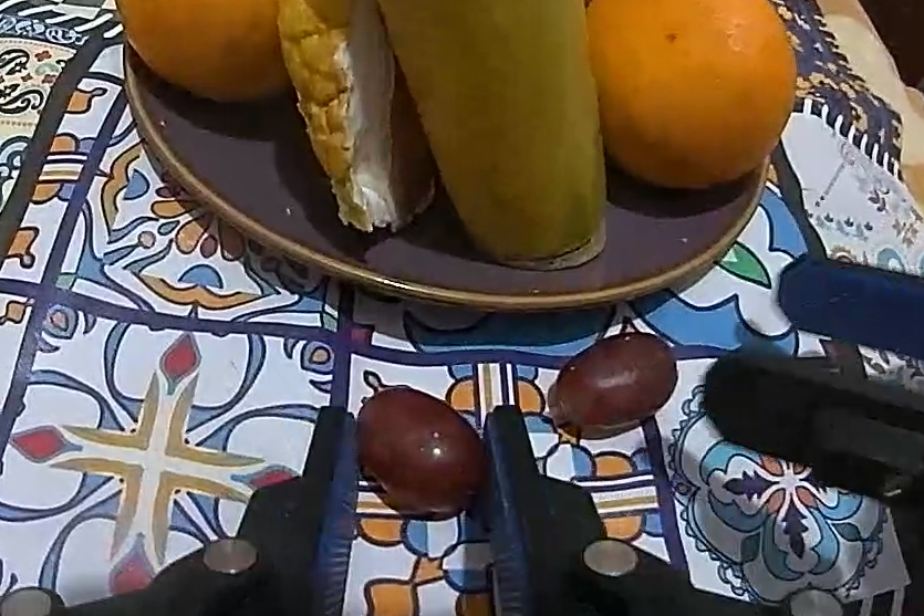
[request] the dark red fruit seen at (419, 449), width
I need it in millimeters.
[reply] 26 mm.
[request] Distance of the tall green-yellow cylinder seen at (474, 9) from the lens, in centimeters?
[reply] 10.9 cm.
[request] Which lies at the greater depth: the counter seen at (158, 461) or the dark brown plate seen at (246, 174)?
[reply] The dark brown plate.
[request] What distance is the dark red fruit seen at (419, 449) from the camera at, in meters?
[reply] 0.114 m.
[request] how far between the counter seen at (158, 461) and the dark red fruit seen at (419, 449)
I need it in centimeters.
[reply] 5.0 cm.
